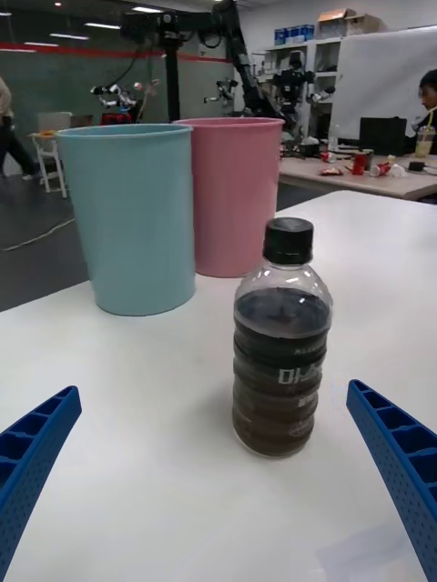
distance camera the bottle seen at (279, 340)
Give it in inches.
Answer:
8.9
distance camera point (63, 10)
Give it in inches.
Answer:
236.8
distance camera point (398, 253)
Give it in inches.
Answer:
25.2
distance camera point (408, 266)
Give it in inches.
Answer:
23.1
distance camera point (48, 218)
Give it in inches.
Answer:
150.6
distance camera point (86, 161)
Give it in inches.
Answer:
14.8
